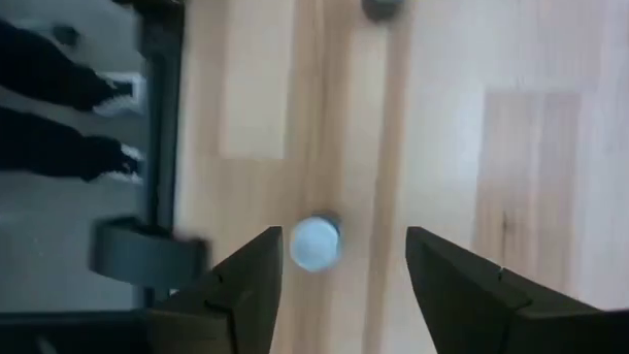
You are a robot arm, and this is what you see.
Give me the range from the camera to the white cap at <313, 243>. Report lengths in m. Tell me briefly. Roughly 0.117 m.
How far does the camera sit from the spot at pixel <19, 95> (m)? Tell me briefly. Roughly 0.183 m from the viewpoint.
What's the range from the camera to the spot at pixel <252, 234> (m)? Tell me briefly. 0.163 m.
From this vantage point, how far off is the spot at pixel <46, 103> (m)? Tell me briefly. 0.180 m from the camera.
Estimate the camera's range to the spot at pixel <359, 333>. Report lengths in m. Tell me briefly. Its depth is about 0.155 m.
